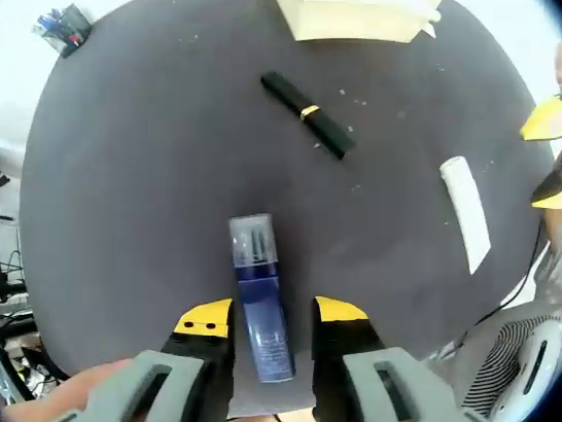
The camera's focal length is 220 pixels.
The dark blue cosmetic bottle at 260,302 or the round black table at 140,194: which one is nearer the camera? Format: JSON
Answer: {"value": "dark blue cosmetic bottle"}
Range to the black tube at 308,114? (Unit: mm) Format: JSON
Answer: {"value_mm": 154}
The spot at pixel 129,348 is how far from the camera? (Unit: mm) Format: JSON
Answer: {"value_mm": 140}
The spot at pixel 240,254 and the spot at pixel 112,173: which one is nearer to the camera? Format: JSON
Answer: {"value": "spot at pixel 240,254"}
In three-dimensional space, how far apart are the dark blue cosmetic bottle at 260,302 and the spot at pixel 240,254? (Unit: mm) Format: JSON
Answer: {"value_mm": 32}
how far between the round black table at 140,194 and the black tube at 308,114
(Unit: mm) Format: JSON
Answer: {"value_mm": 153}
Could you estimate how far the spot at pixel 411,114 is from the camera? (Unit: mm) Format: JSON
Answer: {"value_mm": 169}
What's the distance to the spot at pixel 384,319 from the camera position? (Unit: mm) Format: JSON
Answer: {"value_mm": 148}
